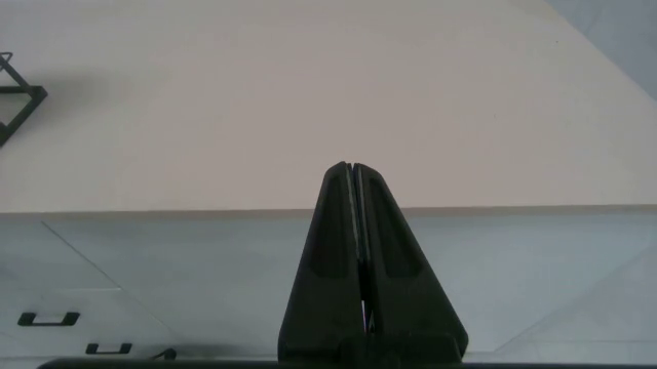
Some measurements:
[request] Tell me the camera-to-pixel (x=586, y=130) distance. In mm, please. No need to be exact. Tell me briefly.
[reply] The camera is 435 millimetres from pixel (x=586, y=130).
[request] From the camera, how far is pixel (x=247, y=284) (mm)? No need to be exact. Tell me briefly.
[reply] Pixel (x=247, y=284) sits about 543 millimetres away.
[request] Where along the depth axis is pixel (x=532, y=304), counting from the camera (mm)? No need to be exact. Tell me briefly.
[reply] It's about 613 millimetres away.
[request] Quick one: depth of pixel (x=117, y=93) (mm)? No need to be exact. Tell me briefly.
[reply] Its depth is about 489 millimetres.
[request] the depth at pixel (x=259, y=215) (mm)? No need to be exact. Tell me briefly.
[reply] 371 millimetres, roughly.
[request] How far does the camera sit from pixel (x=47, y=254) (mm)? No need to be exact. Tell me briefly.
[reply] It's roughly 441 millimetres from the lens.
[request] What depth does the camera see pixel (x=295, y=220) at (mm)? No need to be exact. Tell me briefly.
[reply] Estimated at 389 millimetres.
